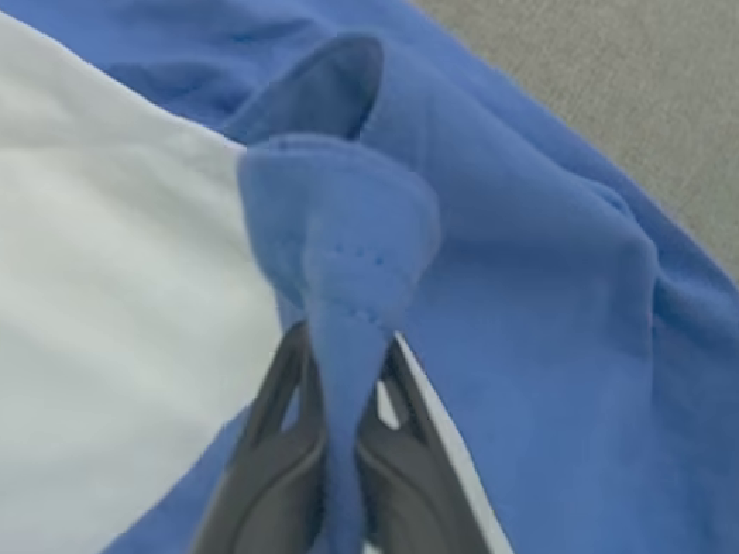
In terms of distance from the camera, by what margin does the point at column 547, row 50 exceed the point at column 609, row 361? 61 millimetres
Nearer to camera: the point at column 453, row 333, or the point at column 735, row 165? The point at column 453, row 333
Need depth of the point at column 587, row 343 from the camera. 186 millimetres
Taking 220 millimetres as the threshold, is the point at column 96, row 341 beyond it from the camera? No
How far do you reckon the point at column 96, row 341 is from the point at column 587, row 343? 124 millimetres
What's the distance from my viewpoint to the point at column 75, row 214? 173 millimetres
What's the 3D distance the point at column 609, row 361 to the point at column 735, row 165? 108 millimetres
